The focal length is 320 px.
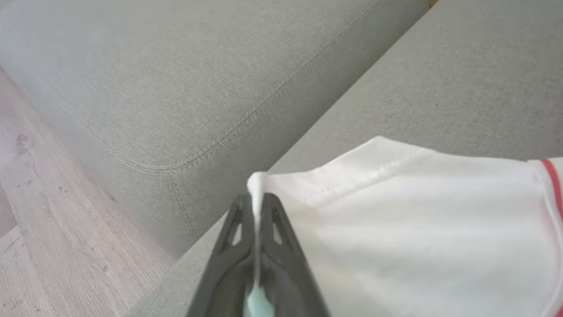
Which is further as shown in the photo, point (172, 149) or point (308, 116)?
point (308, 116)

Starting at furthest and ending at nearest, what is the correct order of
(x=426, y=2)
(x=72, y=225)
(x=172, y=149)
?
(x=72, y=225) > (x=426, y=2) > (x=172, y=149)

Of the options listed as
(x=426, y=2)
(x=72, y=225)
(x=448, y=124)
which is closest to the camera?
(x=448, y=124)

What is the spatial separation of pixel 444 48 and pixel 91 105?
43.2cm

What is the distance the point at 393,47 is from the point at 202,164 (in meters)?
0.25

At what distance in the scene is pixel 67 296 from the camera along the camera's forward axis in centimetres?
62.1

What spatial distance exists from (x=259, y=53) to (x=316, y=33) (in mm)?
81

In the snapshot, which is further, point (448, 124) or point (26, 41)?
point (26, 41)

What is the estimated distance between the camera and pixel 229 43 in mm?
428

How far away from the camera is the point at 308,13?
44.9 cm

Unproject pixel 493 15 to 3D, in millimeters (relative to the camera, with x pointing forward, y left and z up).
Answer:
(328, -204, 138)

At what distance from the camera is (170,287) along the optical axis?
225 mm

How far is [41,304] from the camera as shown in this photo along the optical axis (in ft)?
2.03

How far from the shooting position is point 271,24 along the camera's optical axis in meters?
0.44

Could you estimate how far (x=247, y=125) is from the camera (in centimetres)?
36.5

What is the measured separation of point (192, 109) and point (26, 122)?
1147 millimetres

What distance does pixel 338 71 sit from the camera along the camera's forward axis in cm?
43.0

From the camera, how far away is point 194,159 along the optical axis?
0.34 meters

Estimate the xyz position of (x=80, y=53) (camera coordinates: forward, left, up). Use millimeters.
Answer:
(519, 336, 178)

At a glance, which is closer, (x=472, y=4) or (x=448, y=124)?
(x=448, y=124)

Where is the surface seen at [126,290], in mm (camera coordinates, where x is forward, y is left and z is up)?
(603, 308, -263)

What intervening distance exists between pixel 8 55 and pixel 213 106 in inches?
27.49

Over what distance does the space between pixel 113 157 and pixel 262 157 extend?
0.18 metres
